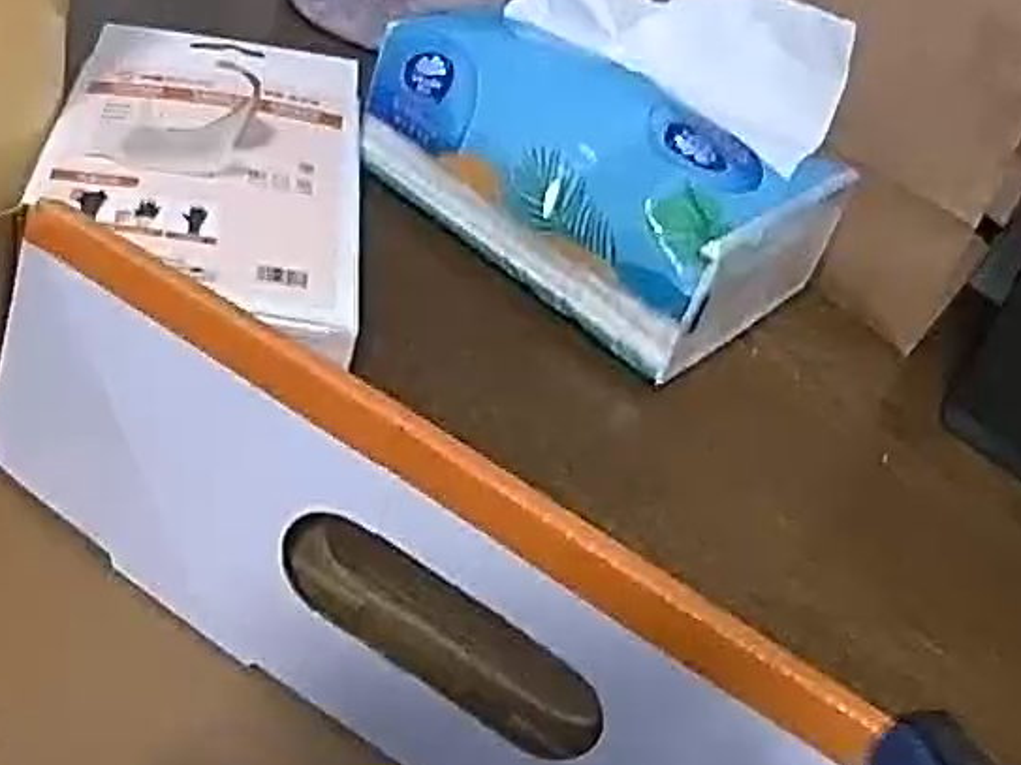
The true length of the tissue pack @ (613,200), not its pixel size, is 0.152 meters.
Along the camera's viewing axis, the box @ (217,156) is 0.335 meters out.
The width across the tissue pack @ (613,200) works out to 0.073 meters.
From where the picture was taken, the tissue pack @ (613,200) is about 0.321 meters away.
